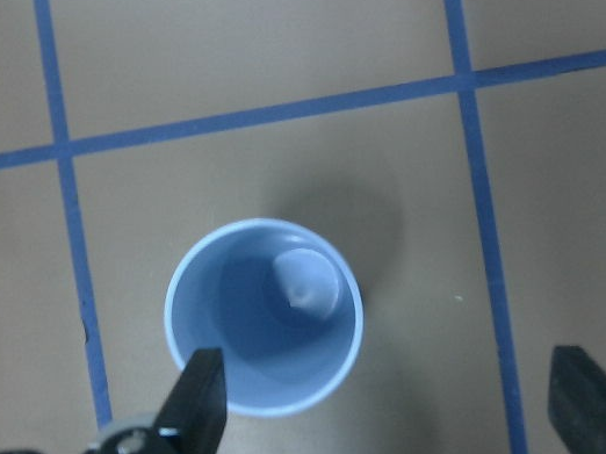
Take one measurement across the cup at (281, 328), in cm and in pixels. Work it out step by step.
True span: about 8.3 cm
Edge pixels: (189, 252), (343, 378)
Apparent span = sqrt((343 - 189)^2 + (378 - 252)^2) = 199 px
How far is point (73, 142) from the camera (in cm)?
32.0
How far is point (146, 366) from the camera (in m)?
0.322
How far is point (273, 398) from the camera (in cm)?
22.8
